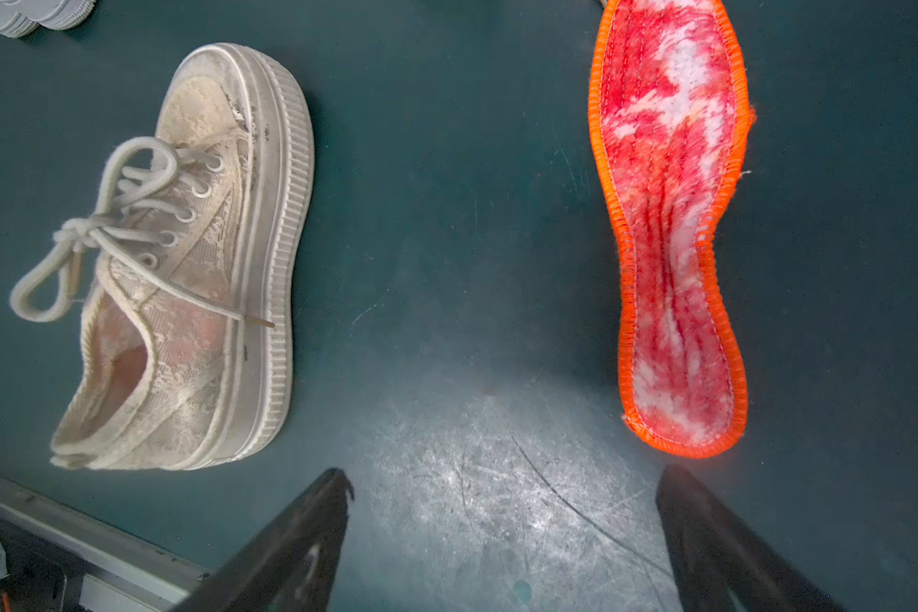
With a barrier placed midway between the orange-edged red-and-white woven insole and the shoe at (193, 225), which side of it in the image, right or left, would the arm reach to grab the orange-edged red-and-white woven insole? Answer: right
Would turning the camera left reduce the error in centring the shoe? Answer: yes
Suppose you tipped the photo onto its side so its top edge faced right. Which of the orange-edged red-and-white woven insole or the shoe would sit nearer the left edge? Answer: the shoe
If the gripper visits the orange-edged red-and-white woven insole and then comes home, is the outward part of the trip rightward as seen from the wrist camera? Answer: yes
